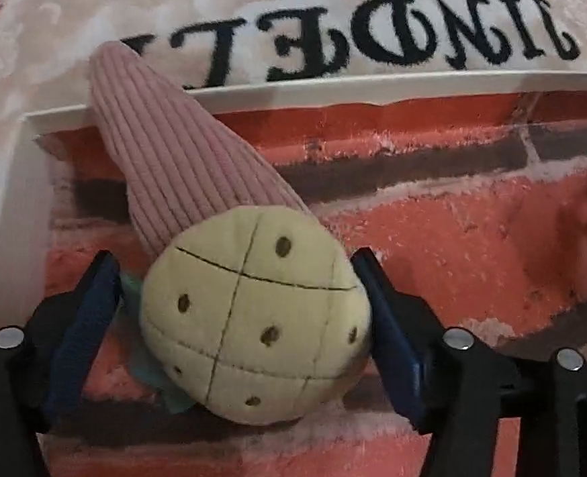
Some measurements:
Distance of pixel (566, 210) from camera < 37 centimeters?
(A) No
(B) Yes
B

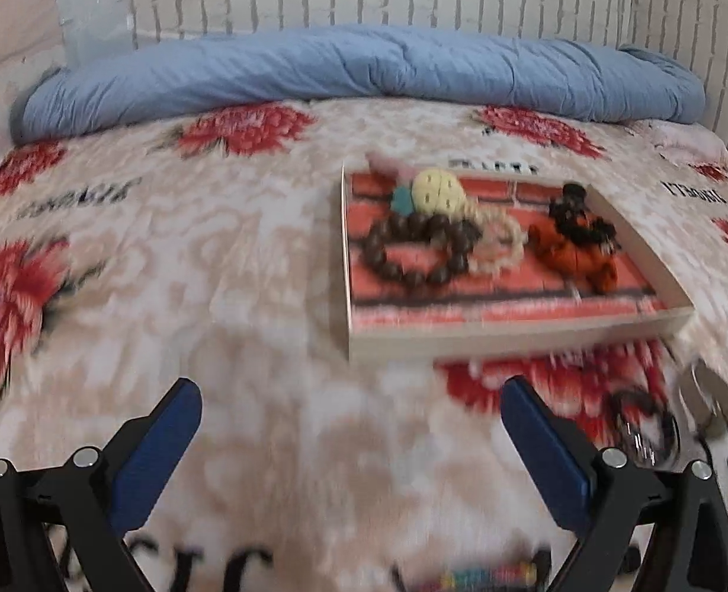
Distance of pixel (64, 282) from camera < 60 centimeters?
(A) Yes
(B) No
A

